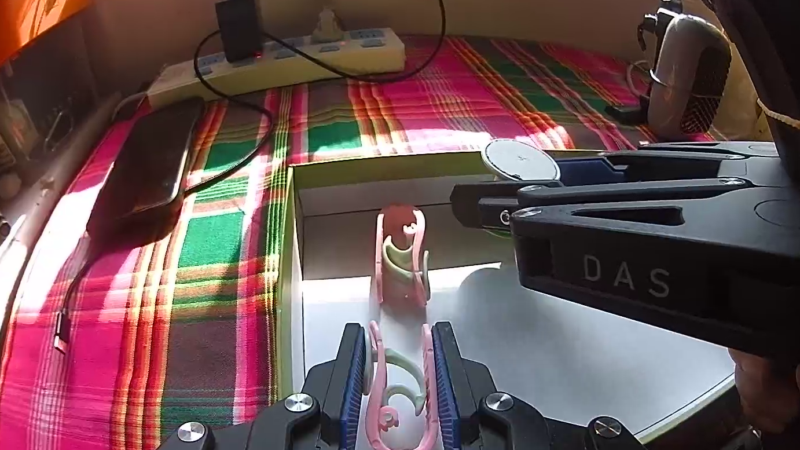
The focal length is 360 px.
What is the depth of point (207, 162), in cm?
22.1
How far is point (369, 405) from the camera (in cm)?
10.3
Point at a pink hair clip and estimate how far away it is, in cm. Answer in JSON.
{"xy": [400, 263], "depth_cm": 15.1}
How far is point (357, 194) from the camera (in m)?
0.178
